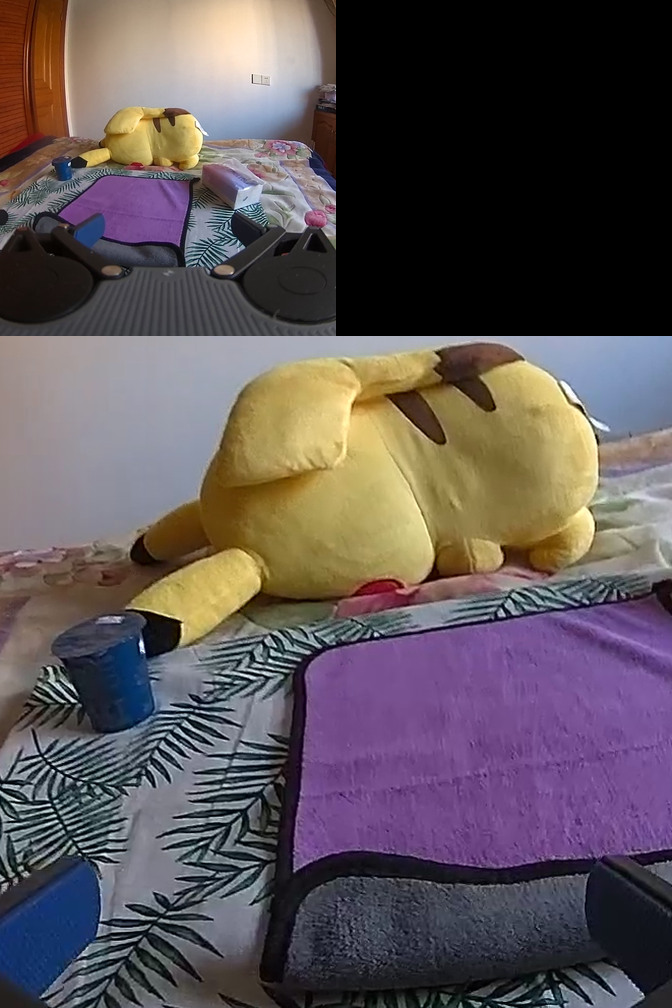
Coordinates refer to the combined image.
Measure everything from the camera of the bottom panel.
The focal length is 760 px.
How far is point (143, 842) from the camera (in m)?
0.396
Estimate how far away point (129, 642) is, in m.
0.489
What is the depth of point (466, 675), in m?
0.488
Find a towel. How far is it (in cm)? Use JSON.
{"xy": [503, 725], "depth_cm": 43.2}
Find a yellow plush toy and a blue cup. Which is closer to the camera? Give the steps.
Yellow plush toy: at (400, 471), depth ~ 66.2 cm
Blue cup: at (107, 672), depth ~ 48.4 cm
Comparison: 48.4 < 66.2
Closer to the camera: blue cup
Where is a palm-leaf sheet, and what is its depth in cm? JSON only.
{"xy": [158, 798], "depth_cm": 42.9}
